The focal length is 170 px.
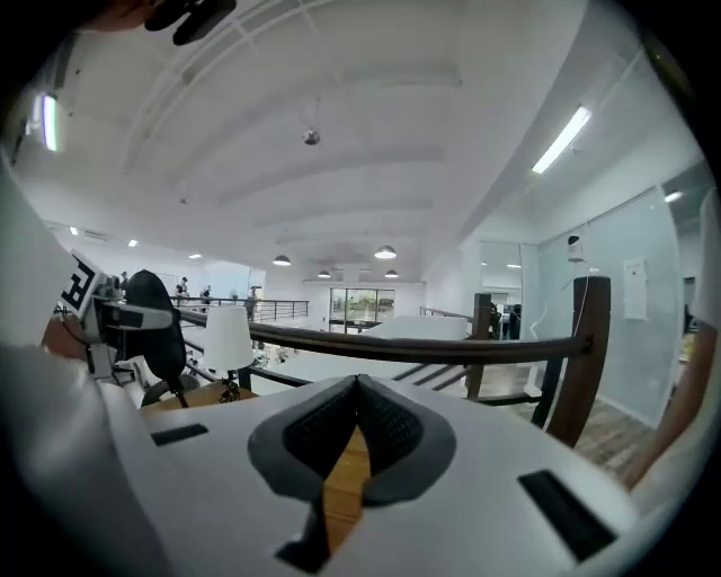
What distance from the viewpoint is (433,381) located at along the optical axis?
178.3cm

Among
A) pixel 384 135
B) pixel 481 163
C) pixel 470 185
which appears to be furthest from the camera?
pixel 384 135

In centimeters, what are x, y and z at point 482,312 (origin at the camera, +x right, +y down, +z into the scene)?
(137.9, 23.0, 165.2)

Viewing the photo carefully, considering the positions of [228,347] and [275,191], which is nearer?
[228,347]

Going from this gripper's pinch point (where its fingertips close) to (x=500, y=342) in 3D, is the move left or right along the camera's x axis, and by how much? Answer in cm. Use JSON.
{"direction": "right", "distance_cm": 49.8}

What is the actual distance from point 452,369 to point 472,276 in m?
1.728

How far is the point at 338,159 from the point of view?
258.8 centimetres

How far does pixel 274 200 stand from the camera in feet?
12.098

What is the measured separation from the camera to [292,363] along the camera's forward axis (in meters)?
2.357

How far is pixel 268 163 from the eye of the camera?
2567mm

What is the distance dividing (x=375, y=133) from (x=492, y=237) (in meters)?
2.688

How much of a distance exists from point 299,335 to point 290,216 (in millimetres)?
4823

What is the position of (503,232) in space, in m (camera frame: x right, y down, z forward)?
(2.707, -1.121, 2.548)

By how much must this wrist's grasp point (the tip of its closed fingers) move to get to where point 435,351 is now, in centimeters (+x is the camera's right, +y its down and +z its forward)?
(25.8, 14.1, 41.0)

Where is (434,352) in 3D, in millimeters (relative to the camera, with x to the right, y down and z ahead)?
(247, 198, 517)

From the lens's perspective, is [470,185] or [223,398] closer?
[223,398]

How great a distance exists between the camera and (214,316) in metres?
0.400

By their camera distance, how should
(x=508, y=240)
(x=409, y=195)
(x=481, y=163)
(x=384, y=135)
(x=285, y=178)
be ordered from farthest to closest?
1. (x=409, y=195)
2. (x=285, y=178)
3. (x=508, y=240)
4. (x=384, y=135)
5. (x=481, y=163)

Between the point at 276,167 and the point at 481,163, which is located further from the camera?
the point at 276,167

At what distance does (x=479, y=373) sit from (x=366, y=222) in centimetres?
442.1

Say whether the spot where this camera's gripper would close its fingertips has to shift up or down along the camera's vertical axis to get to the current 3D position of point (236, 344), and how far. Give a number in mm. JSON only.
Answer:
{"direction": "down", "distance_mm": 97}

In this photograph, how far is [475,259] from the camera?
2.670 meters

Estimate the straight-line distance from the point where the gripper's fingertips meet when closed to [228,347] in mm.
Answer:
476

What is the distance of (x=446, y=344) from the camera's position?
51.7 centimetres

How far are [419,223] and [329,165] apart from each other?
9.565ft

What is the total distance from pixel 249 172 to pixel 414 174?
3.299m

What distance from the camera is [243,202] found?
11.865 feet
